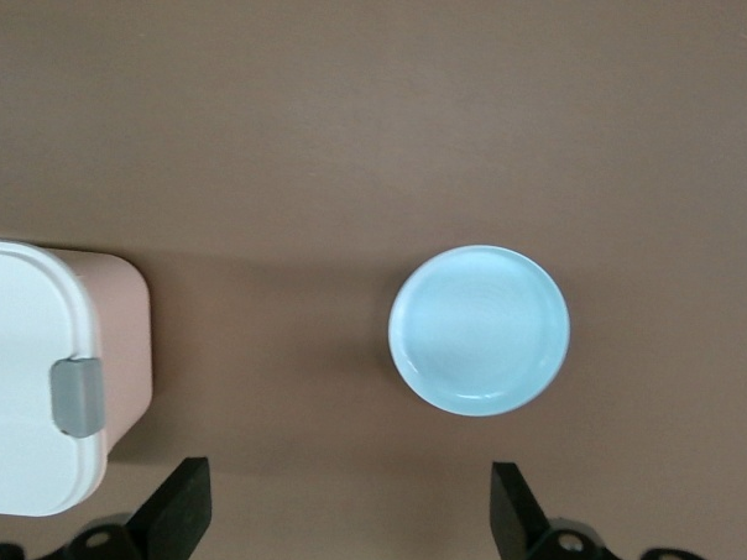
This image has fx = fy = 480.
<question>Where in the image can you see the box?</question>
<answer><45, 385></answer>
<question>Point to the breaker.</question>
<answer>no breaker in this image</answer>
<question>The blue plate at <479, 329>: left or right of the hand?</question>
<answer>right</answer>
